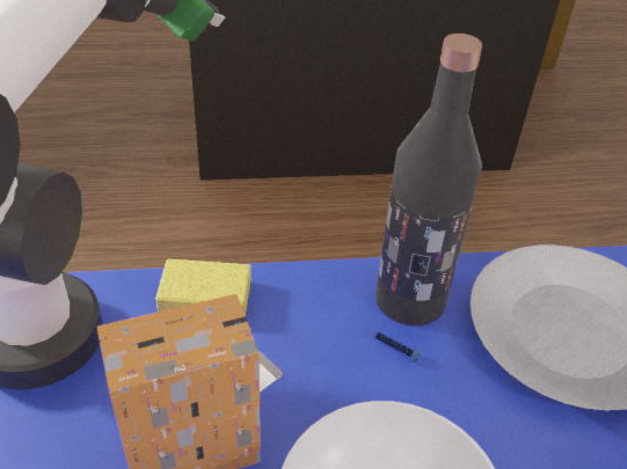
- What distance is the box at (184, 393) from the camera at?
- Roughly 0.526m
- how far between the box at (184, 393) and the sponge at (202, 283)
- Roughly 0.224m
- What depth would a depth sensor at the camera report for the bottle at (431, 195)?
- Roughly 0.627m
- What's the depth of the sponge at (202, 283) in this frame?
- Roughly 0.740m
- nearer the camera? point (268, 407) or point (92, 277)
- Point (268, 407)
